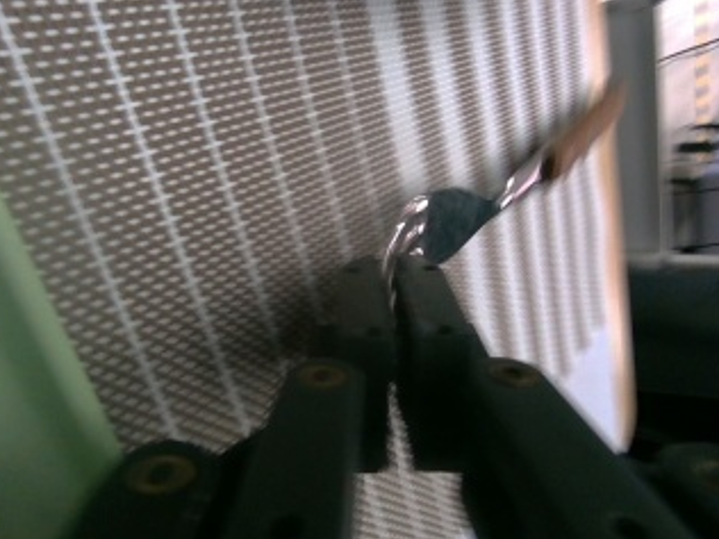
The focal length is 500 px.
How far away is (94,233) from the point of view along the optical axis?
71 mm

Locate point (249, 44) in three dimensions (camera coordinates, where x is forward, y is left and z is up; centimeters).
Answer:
(8.7, 2.0, 4.0)

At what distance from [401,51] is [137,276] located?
0.081 meters

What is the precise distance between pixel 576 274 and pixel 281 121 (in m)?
0.166

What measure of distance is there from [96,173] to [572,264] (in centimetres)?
19.1

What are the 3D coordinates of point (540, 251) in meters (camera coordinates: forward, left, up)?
(0.186, -0.067, 0.007)

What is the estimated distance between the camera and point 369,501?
110mm

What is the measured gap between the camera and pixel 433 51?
12.7 centimetres

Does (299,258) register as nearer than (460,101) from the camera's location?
Yes

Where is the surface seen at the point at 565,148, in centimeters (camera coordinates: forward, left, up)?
(16.3, -6.7, 3.9)

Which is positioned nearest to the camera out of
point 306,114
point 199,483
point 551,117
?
point 199,483

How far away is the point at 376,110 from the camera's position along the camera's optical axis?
0.113 metres

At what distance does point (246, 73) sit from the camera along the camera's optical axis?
8.7 centimetres

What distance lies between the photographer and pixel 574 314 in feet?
0.716

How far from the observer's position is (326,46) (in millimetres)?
100

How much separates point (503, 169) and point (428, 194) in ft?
0.165

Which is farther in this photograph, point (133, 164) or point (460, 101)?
point (460, 101)

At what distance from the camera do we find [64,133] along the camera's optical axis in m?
0.067

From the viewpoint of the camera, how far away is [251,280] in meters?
0.092

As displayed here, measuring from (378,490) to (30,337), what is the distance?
9.0 cm

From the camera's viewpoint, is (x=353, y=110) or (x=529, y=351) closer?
(x=353, y=110)

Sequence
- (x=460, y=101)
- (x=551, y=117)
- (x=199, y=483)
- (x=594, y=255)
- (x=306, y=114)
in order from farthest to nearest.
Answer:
(x=594, y=255)
(x=551, y=117)
(x=460, y=101)
(x=306, y=114)
(x=199, y=483)

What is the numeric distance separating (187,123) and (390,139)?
52 millimetres
